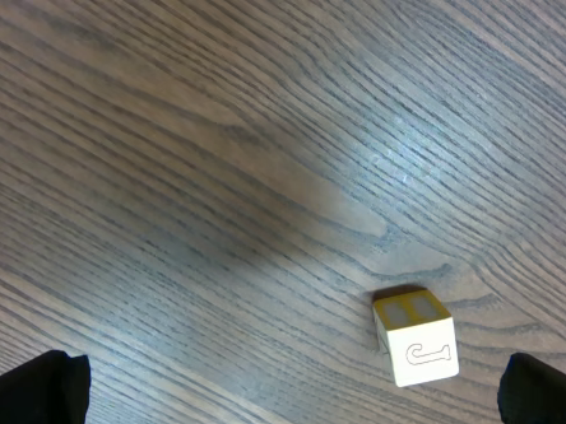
### Does the yellow-faced cube lie left or right of the jaws?
right

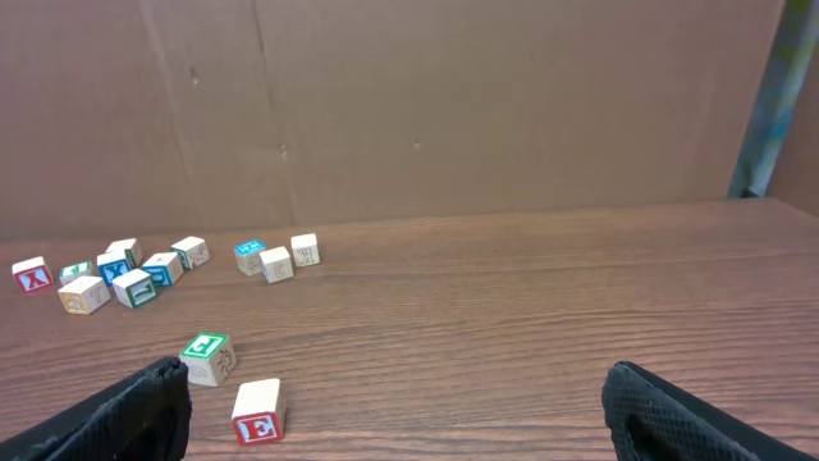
### Does the green-faced cube lie left or right of the jaws?
left

